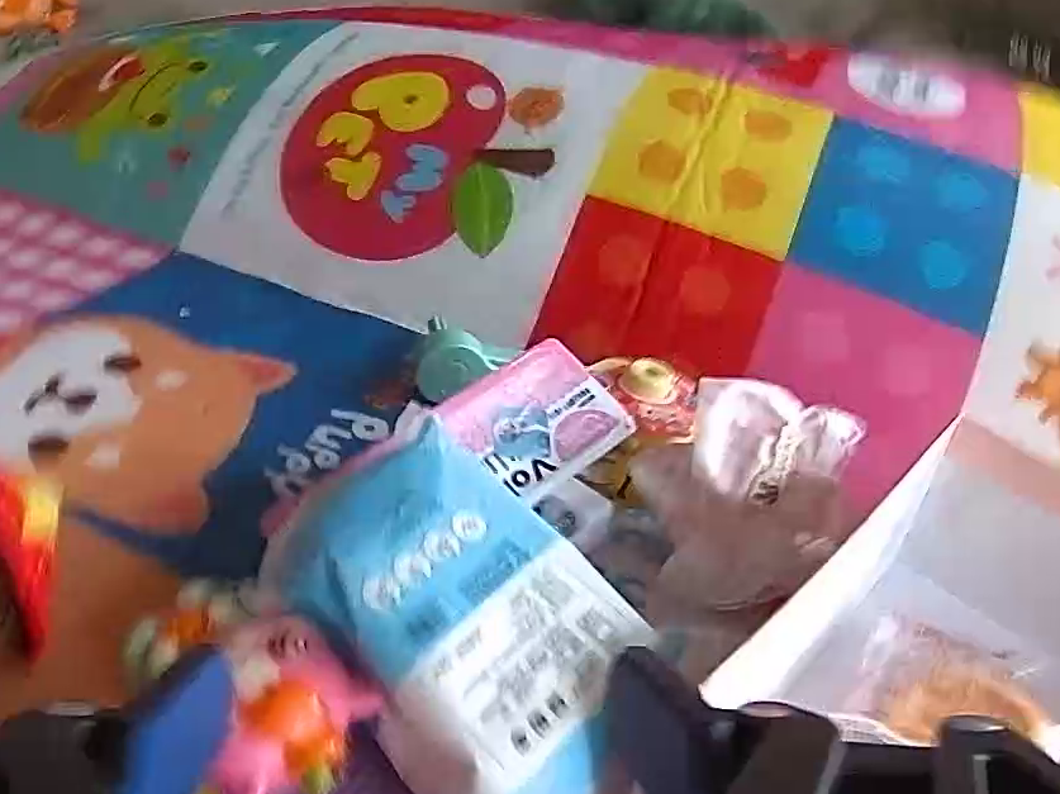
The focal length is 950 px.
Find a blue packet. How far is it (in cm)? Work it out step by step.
Pixel: (467, 598)
Edge pixels: (390, 726), (607, 581)
Size in the image = √((607 − 390)² + (726 − 581)²) = 261 px
Actual size ≈ 6.6 cm
Depth = focal length × actual size / size in the image = 950 × 6.6 / 261 = 24.0 cm
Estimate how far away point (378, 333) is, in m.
0.44
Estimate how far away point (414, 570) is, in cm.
22.8
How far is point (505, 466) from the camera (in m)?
0.30
